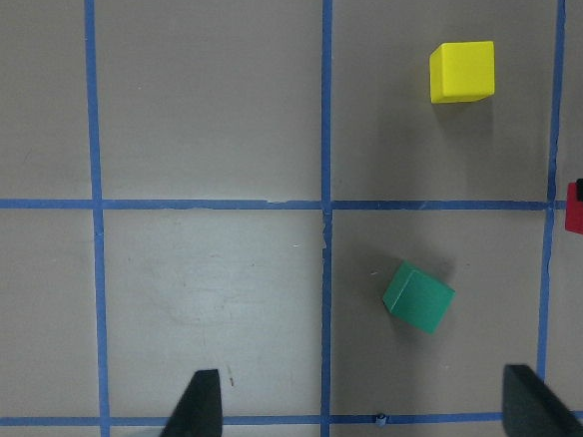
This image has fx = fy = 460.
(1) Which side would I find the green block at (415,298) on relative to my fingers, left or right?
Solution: right
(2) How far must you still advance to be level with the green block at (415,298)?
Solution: 28.7 centimetres
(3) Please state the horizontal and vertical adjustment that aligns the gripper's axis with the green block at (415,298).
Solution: right 7.7 centimetres / down 6.1 centimetres
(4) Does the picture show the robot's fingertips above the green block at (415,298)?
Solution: no
